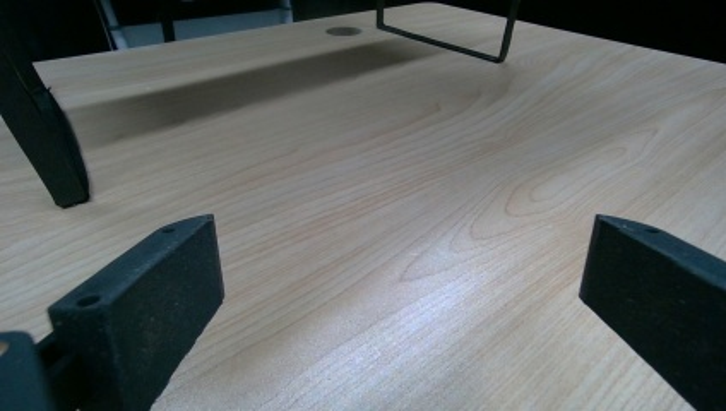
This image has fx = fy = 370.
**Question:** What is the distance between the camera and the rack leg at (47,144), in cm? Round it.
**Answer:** 14 cm

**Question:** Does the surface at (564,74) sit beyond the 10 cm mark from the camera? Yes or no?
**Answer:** Yes

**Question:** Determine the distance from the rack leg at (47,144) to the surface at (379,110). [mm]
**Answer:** 168 mm

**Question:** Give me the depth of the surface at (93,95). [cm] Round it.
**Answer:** 25 cm

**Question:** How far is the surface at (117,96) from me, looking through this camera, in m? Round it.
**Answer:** 0.24 m

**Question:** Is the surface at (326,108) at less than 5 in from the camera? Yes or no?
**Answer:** No

